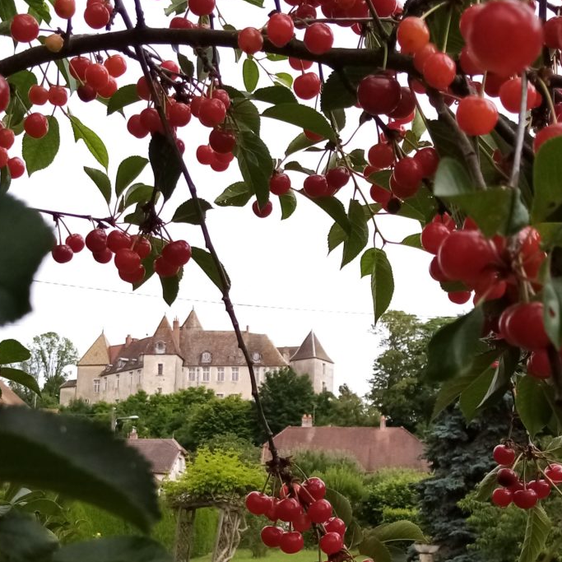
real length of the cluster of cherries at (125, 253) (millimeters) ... 96
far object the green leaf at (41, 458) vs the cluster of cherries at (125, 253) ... cluster of cherries
